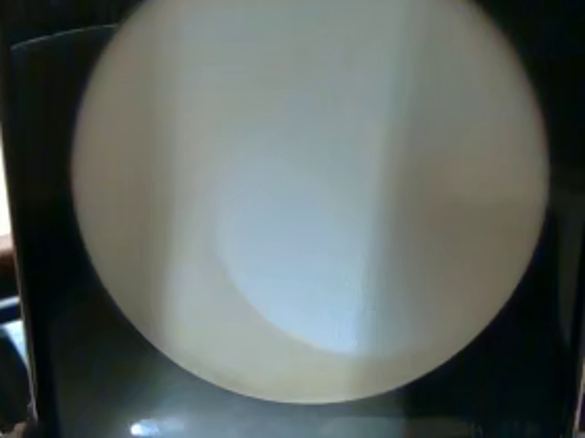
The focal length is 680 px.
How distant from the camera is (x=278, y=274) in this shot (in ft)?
0.286

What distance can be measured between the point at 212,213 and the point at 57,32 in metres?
0.028

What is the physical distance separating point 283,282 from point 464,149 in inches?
1.12

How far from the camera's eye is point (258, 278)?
3.44 inches

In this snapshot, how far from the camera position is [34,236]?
0.088m

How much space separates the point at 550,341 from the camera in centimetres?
9.0

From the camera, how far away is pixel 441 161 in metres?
0.083

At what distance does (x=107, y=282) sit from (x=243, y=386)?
0.023 metres

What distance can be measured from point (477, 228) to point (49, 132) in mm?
54

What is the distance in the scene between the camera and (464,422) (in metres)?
0.093

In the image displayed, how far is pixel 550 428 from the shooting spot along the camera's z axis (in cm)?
9.3

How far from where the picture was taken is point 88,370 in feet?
0.304

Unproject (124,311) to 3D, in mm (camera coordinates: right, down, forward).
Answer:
(-22, 12, 90)

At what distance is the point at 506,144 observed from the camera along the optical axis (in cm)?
8.3

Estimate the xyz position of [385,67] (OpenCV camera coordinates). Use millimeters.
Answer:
(11, -18, 81)

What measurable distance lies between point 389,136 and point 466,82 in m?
0.011

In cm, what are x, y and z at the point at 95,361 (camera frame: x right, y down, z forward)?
(-2.6, 1.9, 9.2)
